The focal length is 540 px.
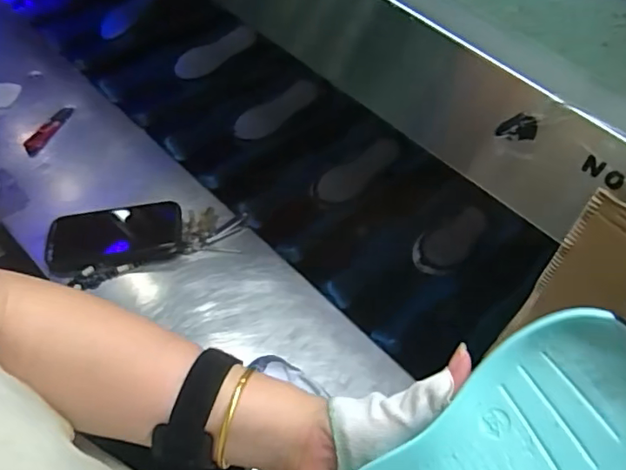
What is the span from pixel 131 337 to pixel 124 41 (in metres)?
0.905

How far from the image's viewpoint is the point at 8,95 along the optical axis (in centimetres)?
88.4

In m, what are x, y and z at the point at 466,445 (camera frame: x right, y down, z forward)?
(0.078, 0.106, 0.267)

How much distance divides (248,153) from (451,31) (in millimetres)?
611

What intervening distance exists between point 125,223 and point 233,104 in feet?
1.044

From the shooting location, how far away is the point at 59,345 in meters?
0.310

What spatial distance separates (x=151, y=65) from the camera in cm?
102.3

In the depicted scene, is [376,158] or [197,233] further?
[376,158]

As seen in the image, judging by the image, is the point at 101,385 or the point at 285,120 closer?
the point at 101,385

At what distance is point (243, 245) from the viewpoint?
2.407ft

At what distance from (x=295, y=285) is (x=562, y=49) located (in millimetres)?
448

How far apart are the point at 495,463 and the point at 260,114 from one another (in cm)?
76.3

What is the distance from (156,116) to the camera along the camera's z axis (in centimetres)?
93.6

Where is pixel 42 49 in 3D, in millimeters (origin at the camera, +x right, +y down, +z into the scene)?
(-464, -319, 958)

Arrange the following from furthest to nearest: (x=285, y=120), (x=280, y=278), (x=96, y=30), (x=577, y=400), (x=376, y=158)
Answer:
(x=96, y=30), (x=285, y=120), (x=376, y=158), (x=280, y=278), (x=577, y=400)

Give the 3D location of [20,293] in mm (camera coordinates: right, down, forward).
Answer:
(-164, 33, 315)

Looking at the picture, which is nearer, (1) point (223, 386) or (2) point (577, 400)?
(2) point (577, 400)

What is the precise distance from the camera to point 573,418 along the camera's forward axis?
0.247 meters

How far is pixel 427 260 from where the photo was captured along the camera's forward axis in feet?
2.350

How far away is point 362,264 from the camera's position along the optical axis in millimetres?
746

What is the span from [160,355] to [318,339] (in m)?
0.356

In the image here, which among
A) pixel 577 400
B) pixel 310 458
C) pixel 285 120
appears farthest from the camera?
pixel 285 120

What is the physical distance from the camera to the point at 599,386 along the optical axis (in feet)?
0.793
